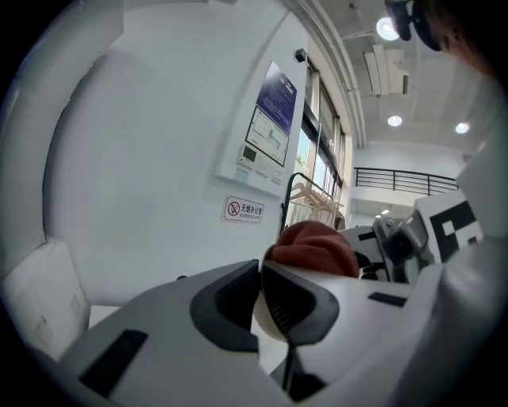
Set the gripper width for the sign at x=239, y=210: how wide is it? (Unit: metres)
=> About 0.108 meters
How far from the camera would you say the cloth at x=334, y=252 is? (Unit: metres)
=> About 0.089 meters
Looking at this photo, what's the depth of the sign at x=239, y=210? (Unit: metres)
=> About 0.575 meters
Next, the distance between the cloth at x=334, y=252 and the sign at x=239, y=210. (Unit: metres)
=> About 0.508 meters
